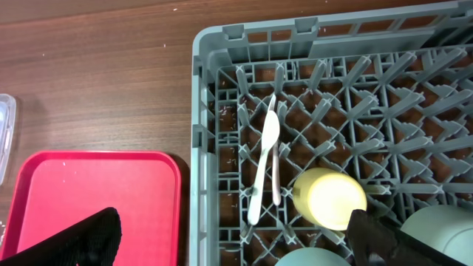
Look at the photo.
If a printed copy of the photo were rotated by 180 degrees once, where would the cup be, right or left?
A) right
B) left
B
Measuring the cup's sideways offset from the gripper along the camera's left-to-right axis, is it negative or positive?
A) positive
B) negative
A
